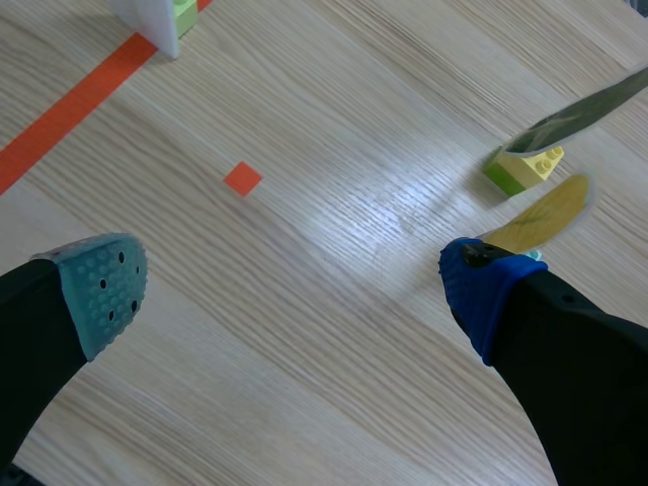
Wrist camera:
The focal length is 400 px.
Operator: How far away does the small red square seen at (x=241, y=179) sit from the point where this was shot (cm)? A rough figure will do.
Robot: 28 cm.
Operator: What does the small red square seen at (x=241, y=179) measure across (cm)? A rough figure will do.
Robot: 2 cm.
